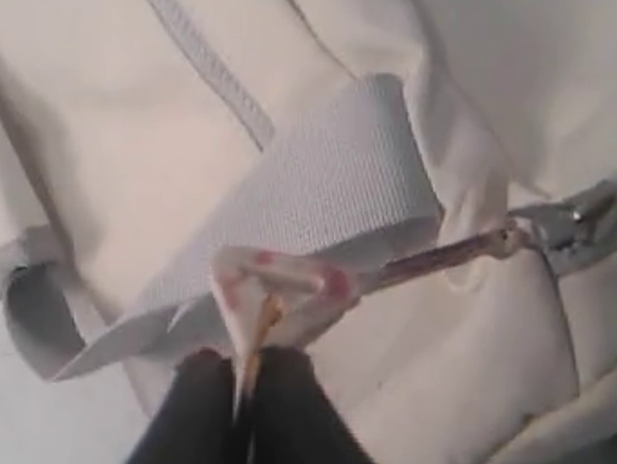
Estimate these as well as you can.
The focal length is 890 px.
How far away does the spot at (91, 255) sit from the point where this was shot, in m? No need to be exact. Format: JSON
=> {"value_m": 0.30}
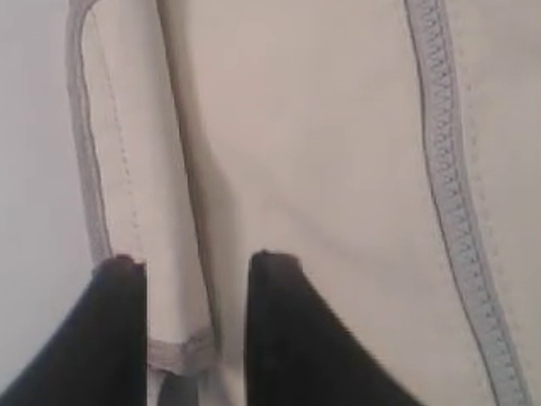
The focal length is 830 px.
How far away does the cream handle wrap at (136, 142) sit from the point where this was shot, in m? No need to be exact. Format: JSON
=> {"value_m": 0.25}
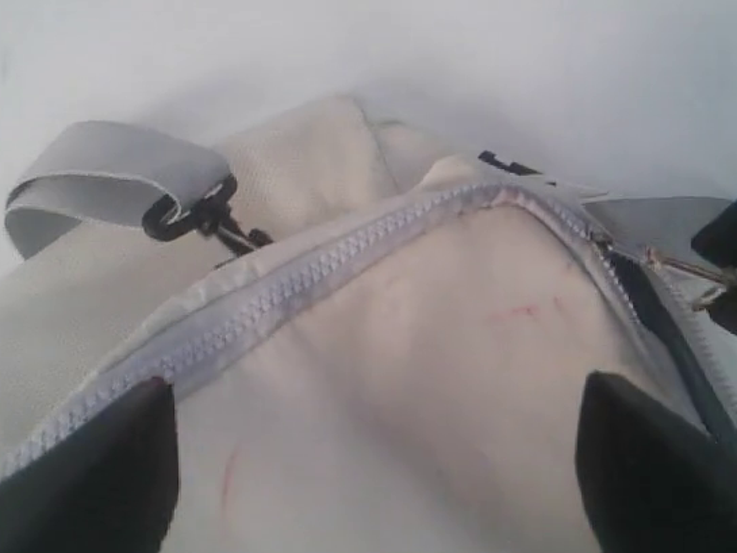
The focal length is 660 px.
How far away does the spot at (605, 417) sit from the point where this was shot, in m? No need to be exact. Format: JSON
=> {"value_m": 0.11}
